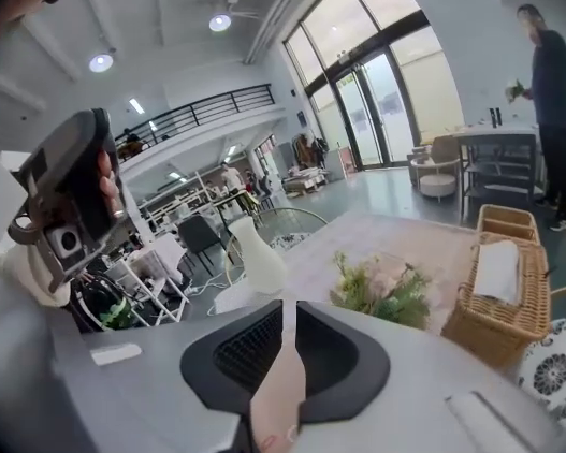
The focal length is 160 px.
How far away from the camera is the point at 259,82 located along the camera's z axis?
4.185 m

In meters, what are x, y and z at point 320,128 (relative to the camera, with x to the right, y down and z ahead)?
(1.022, -2.748, 4.031)

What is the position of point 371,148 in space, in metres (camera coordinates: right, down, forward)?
(2.003, -1.792, 3.195)

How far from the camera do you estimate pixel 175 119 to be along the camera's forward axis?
11.850 feet

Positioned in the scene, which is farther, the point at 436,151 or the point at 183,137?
the point at 183,137

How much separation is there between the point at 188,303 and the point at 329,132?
474.1cm

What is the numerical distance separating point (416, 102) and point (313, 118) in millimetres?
2640

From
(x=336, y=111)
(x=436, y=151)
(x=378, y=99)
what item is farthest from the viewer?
(x=336, y=111)

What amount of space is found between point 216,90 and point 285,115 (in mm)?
2251

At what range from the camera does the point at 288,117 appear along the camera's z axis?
445.4cm

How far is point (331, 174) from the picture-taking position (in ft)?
13.067

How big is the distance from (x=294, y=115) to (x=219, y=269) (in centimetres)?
452.7

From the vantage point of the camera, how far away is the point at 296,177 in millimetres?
4101

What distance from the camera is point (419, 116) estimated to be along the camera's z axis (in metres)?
1.928

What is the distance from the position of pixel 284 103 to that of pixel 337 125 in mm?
1939

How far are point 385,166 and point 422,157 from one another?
1549 mm

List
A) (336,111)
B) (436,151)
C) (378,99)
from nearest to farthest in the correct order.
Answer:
(436,151) → (378,99) → (336,111)

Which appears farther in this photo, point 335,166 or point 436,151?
point 335,166

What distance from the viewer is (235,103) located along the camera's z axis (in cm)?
402.9

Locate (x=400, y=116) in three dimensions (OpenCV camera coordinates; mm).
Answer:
(2151, -2055, 2225)

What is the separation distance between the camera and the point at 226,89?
12.851ft

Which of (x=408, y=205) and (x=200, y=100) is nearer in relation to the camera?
(x=408, y=205)

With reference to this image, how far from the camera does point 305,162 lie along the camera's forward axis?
4.363 meters
